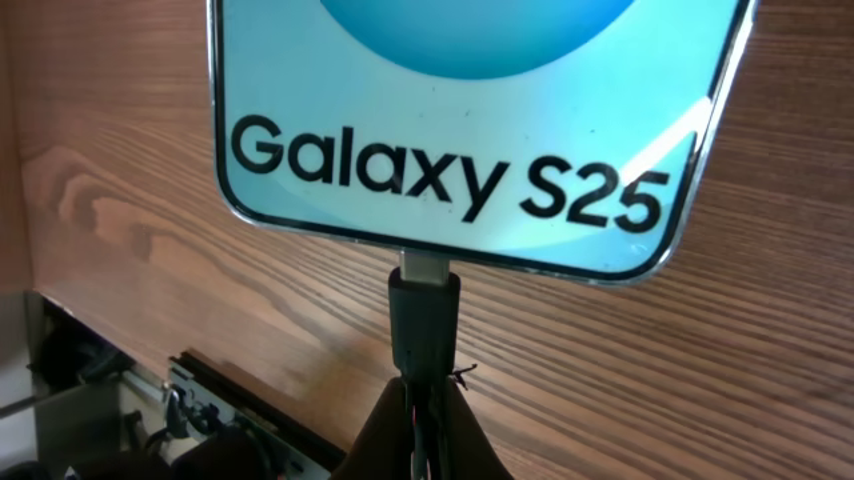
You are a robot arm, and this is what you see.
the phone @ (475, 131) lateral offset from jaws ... 8 mm right.
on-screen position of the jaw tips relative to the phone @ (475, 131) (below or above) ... Below.
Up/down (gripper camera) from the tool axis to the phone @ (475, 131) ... Up.
